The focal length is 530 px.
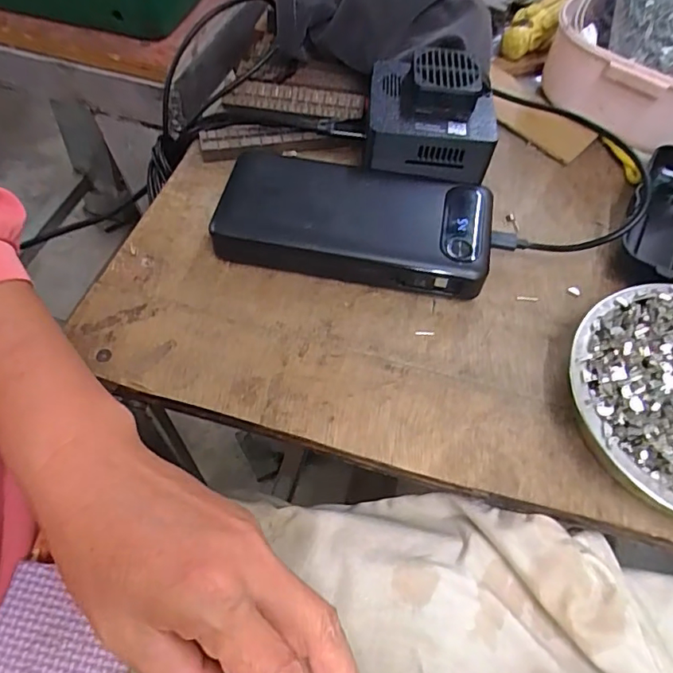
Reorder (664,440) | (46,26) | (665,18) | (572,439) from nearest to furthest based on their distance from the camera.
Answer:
(664,440), (572,439), (665,18), (46,26)

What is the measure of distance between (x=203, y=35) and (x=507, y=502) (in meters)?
0.49

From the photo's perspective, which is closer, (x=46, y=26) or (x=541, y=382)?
(x=541, y=382)

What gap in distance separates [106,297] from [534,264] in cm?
24.8

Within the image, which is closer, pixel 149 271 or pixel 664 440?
pixel 664 440

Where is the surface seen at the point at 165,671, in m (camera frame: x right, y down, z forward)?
(-0.062, 0.122, 0.195)

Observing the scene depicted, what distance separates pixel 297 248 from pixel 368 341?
64 millimetres

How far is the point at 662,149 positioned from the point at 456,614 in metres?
0.31

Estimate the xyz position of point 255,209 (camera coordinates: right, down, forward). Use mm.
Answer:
(-46, -72, 304)

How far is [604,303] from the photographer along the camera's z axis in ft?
0.89

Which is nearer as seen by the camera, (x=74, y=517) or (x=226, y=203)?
(x=74, y=517)

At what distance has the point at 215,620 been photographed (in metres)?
0.17

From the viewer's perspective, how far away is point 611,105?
0.35m

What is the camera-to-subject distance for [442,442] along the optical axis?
10.21 inches

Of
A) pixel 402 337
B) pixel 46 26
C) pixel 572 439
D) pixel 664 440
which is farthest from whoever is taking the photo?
pixel 46 26

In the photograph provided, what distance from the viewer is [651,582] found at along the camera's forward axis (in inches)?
10.33

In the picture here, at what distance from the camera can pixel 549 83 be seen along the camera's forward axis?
384 mm

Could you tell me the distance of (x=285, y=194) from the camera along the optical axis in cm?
30.3

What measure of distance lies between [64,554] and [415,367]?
0.17 meters

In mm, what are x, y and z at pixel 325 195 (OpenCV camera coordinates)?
(-6, -82, 309)

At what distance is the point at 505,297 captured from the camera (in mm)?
304

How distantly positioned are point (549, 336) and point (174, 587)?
22.1cm

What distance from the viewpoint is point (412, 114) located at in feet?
1.03
